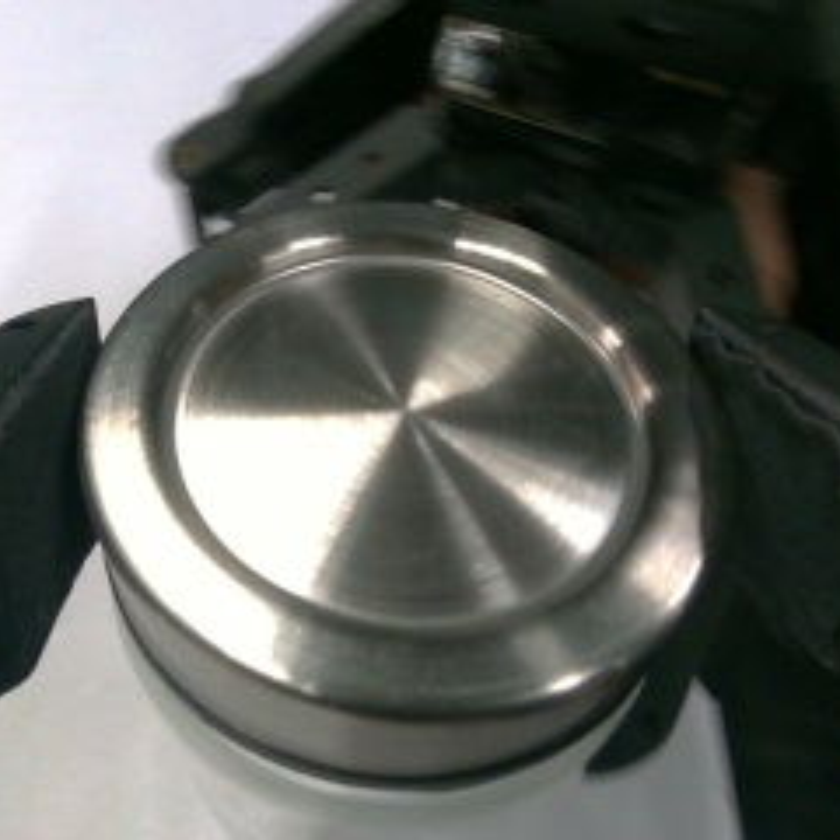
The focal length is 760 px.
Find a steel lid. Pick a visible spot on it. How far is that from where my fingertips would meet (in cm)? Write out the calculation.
Where the fingertips would meet: at (376, 387), depth ≈ 10.8 cm
Steel lid: at (397, 470), depth ≈ 8.2 cm
Forward = object depth - fingertip depth = 8.2 - 10.8 = -2.6 cm
Right of the fingertips ≈ 0.1 cm
Down from the fingertips ≈ 1.0 cm
Straight-line distance = sqrt(forward^2 + right^2 + down^2) = sqrt((-2.6)^2 + 0.1^2 + 1.0^2) = 2.8 cm
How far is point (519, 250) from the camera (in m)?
0.098
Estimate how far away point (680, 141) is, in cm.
11.2
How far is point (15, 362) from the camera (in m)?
0.087
